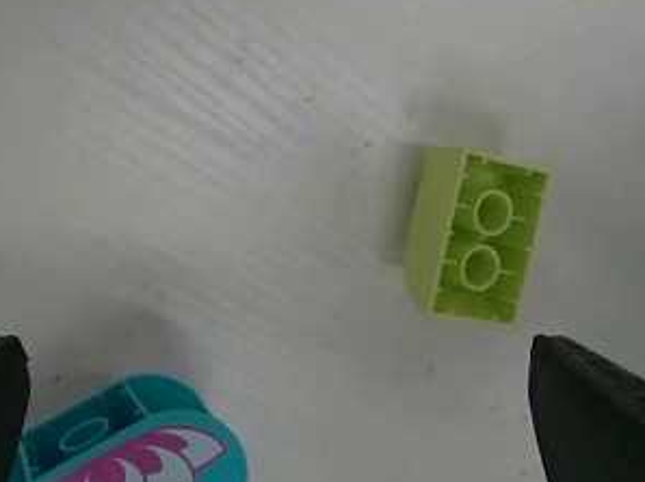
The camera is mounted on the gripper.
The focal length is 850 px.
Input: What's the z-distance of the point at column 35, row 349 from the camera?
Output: 214 mm.
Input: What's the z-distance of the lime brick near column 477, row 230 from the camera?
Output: 240 mm.
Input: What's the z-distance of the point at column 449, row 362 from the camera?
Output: 269 mm.
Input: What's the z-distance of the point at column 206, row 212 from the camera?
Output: 228 mm.
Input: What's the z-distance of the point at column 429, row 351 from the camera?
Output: 265 mm.
